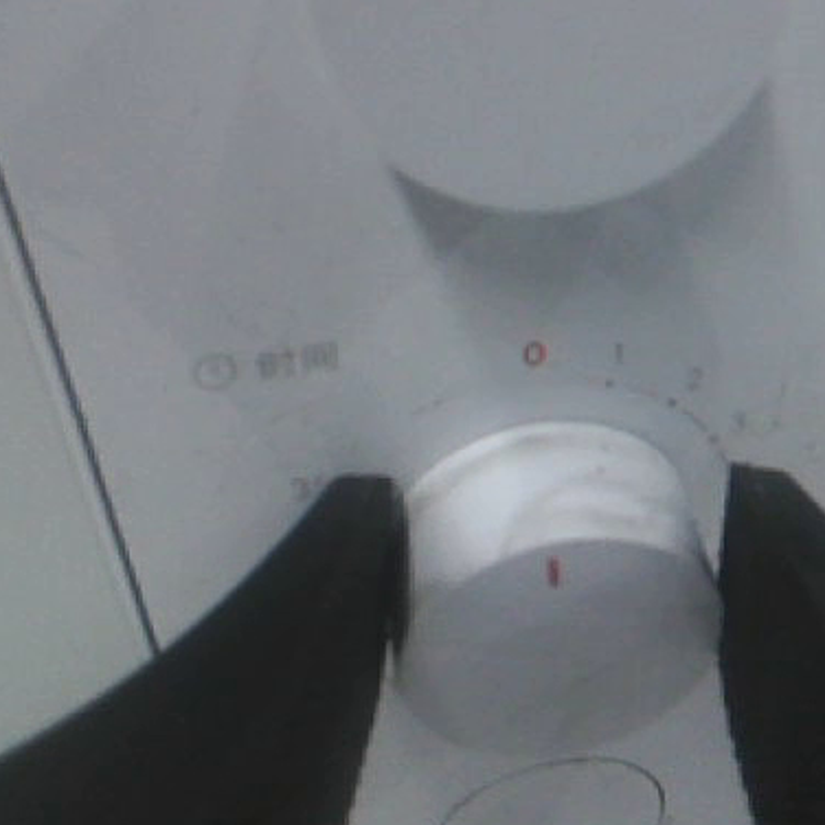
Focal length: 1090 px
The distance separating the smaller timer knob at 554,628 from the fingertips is 0.3 inches.
